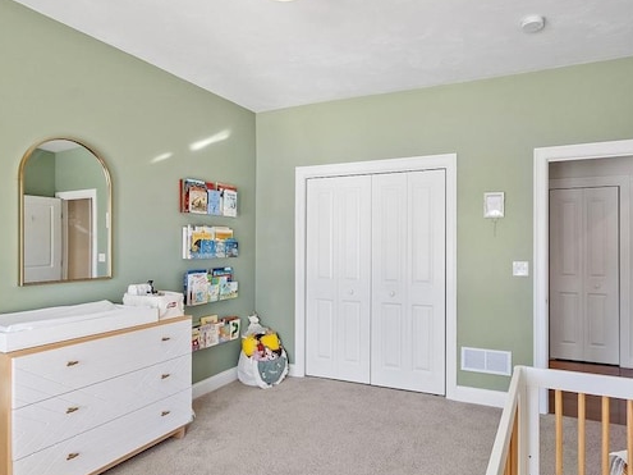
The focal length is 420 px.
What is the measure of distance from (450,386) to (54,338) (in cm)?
269

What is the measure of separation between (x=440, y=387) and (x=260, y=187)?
2441 mm

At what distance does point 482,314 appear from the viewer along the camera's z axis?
10.4 ft

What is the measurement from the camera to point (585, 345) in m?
4.27

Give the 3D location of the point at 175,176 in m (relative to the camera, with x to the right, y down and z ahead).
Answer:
(-1.07, -0.47, 3.32)

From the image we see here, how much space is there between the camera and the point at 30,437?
2.01 meters

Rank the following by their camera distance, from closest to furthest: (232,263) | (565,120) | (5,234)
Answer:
(5,234) < (565,120) < (232,263)

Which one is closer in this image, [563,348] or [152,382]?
[152,382]

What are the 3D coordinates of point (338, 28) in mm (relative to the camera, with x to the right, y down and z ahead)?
(135, -1242, 2498)

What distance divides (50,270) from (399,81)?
2707mm

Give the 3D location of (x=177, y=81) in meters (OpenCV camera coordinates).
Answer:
(-1.06, -1.20, 3.32)

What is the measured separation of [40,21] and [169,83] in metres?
0.90

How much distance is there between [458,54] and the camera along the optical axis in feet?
9.13

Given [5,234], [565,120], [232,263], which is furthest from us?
[232,263]

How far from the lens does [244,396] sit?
3495mm

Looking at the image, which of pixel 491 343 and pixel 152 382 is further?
pixel 491 343

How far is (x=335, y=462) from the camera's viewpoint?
243cm

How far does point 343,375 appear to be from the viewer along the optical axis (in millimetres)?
3799

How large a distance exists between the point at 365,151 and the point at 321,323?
5.27ft

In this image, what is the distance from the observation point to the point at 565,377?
5.12 feet

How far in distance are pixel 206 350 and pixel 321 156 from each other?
6.41 ft

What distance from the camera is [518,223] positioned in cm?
305

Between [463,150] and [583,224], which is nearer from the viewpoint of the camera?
[463,150]
